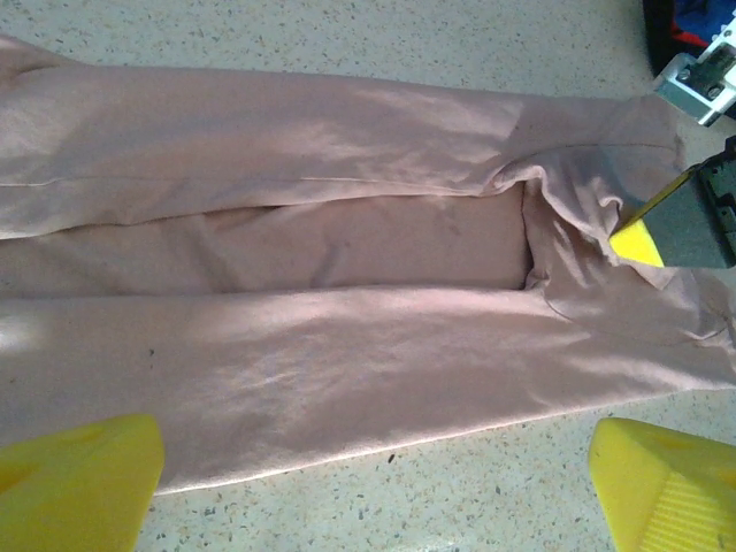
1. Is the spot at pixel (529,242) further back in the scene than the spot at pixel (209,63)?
yes
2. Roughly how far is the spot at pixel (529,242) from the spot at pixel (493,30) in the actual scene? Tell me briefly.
The distance is about 20.4 cm.
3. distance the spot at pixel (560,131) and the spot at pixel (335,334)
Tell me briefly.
The distance is about 28.7 cm.
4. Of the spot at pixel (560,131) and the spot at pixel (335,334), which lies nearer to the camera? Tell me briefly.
Closer: the spot at pixel (335,334)
